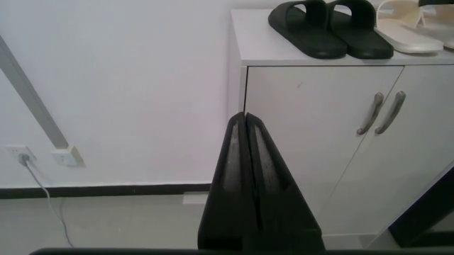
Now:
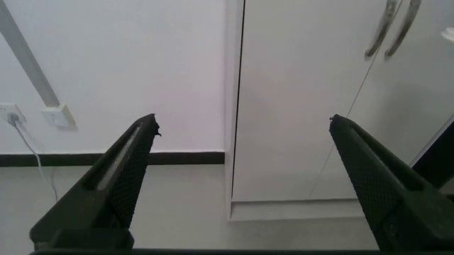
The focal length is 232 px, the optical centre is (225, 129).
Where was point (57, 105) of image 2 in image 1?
[66, 146]
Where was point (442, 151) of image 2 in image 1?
[430, 194]
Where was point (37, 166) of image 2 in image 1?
[45, 197]
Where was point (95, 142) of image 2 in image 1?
[102, 177]
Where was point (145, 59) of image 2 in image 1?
[150, 108]
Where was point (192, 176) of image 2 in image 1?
[195, 205]
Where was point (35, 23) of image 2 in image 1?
[46, 80]
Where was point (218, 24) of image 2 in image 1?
[220, 78]
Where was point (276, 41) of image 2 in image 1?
[275, 127]
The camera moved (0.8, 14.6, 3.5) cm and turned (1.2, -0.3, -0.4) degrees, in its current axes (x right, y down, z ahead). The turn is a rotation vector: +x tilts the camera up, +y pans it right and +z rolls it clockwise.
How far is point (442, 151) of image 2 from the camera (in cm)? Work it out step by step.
Match in image 1: (430, 194)
Lens distortion: too large to triangulate
Estimated depth ≈ 62.3 cm
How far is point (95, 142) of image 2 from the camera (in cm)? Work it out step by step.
Match in image 1: (102, 177)
Lens distortion: small
With the camera's turn undone = (102, 177) rotated by (-1.2, 0.3, 0.4) degrees = (103, 181)
Disparity in y = 181 - 142 = 39 px
Pixels from centre = 181 - 129 = 52 px
Depth = (focal length × move down - pixels from centre × move ahead) / disparity = (232 × 14.6 - 52 × 3.5) / 39 = (3387.2 - 182) / 39 = 3205.2 / 39 = 82.2 cm
